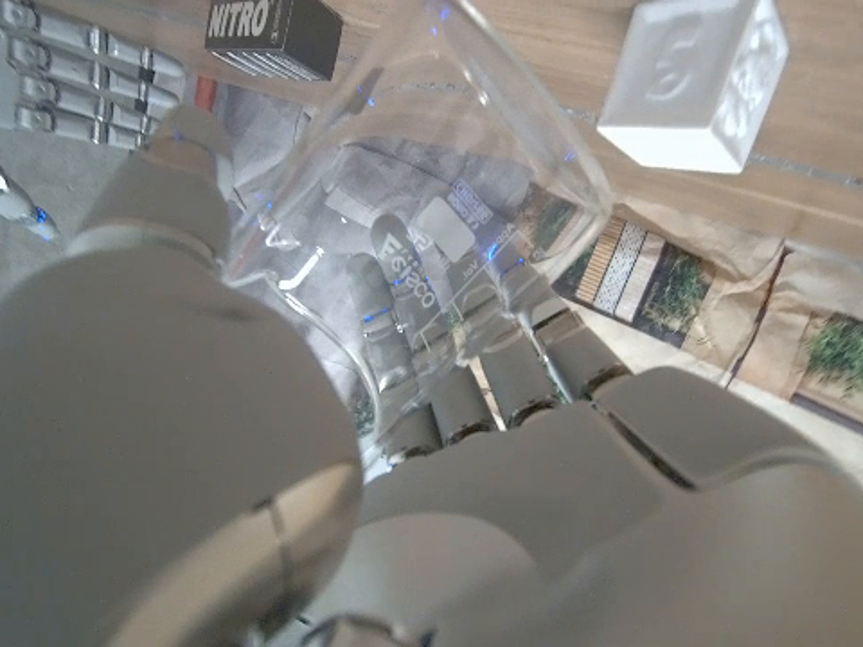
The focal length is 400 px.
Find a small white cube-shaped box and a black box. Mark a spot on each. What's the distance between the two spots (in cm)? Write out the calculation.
Small white cube-shaped box: pixel (707, 45), depth ≈ 16.6 cm
Black box: pixel (275, 36), depth ≈ 28.1 cm
Offset in the image plane ≈ 24.5 cm
Depth offset = 28.1 - 16.6 = 11.5 cm
Distance = sqrt(offset in the image plane^2 + depth offset^2) = sqrt(24.5^2 + 11.5^2) = 27.1 cm
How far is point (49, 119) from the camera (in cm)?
30.7
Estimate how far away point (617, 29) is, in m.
0.21
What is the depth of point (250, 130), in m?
0.71
